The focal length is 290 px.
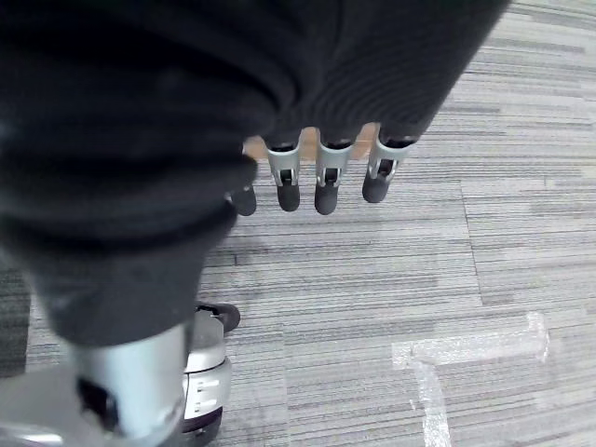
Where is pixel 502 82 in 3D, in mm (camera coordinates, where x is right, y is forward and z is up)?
(590, 794, 420)

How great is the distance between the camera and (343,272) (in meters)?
0.63

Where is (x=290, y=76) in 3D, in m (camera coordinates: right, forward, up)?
(0.001, 0.060, 0.033)

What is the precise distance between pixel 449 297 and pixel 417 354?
14.5 cm

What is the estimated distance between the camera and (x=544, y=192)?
2.432 feet

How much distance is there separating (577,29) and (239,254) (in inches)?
48.65

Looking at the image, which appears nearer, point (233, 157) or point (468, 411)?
point (233, 157)

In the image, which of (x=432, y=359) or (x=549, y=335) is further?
(x=549, y=335)

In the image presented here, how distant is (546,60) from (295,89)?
3.828ft

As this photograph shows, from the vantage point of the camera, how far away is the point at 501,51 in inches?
31.98

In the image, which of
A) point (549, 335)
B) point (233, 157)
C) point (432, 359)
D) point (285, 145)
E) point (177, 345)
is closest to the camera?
point (233, 157)

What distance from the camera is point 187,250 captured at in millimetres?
67

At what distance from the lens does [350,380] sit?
586 millimetres

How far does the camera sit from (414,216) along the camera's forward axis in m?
0.69

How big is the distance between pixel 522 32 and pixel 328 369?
1.07 metres

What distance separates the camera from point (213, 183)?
61mm

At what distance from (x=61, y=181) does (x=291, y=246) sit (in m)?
0.58

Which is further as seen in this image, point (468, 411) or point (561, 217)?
point (561, 217)

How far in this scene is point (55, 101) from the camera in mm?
44

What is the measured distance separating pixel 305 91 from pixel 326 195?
5.27 inches

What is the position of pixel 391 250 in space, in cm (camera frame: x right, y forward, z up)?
(24.1, 65.9, -3.0)

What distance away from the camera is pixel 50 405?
14.9cm

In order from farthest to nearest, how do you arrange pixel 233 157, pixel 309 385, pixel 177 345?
pixel 309 385, pixel 177 345, pixel 233 157
